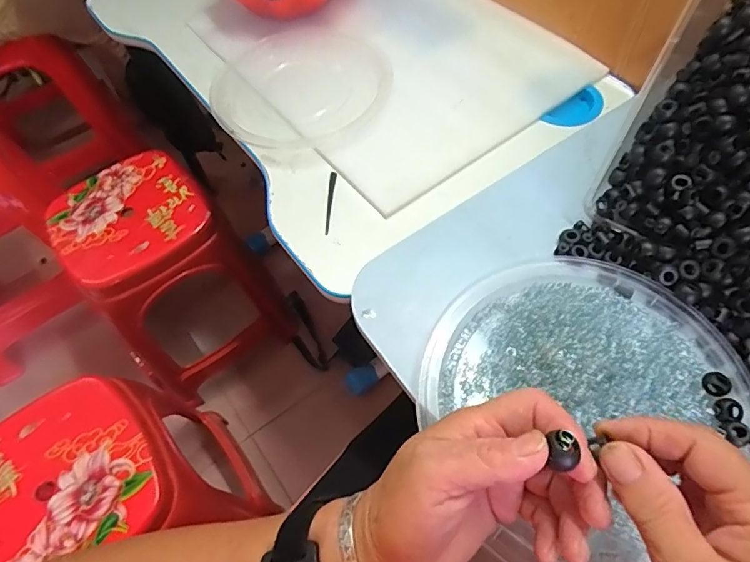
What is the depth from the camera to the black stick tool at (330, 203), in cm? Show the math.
Opposite edges: (333, 171), (324, 234)
Real span across the line of sight ≈ 7.2 cm
Span in pixels = sqrt((333 - 324)^2 + (234 - 171)^2) = 64 px
Focal length ≈ 490 px
Depth = focal length * real span / span in pixels = 490 * 7.2 / 64 = 55.1 cm
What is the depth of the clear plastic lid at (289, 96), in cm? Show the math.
Opposite edges: (223, 124), (378, 50)
Real span across the line of sight ≈ 22.3 cm
Span in pixels = sqrt((378 - 223)^2 + (124 - 50)^2) = 172 px
Depth = focal length * real span / span in pixels = 490 * 22.3 / 172 = 63.5 cm
